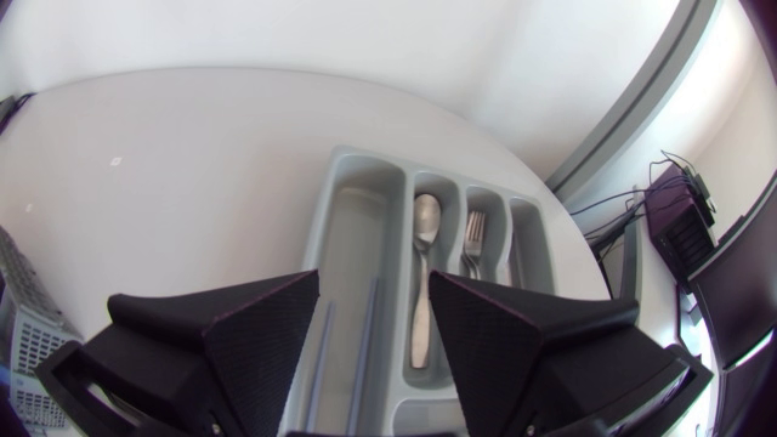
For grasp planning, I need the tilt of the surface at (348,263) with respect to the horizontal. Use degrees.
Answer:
1
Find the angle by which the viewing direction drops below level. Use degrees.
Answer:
54
